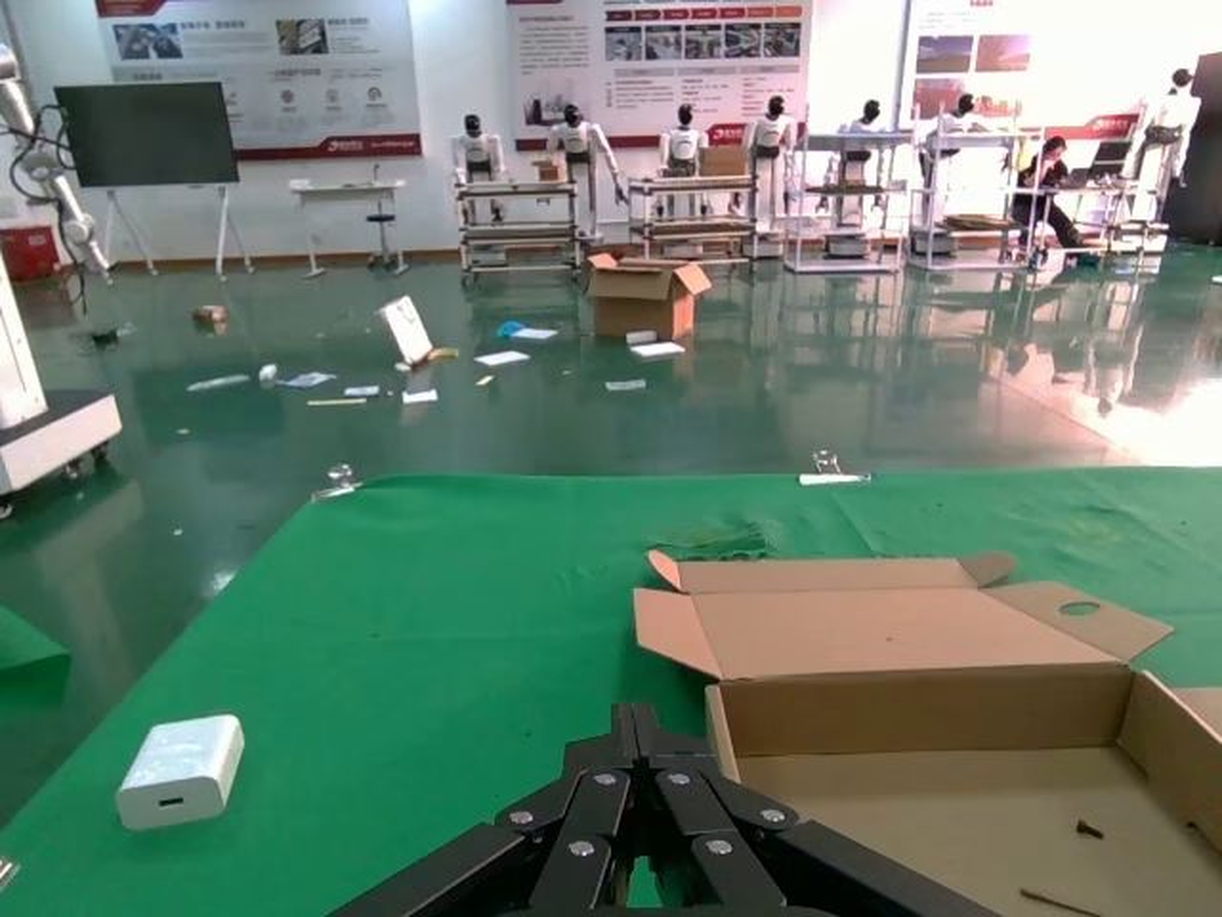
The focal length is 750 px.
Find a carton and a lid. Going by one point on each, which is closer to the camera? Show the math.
Carton: at (638, 295), depth: about 401.3 cm
Lid: at (757, 619), depth: about 51.4 cm
Compare the depths: 51.4 < 401.3
Closer to the camera: lid
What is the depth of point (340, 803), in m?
0.413
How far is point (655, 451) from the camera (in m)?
2.717
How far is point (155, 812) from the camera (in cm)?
39.5
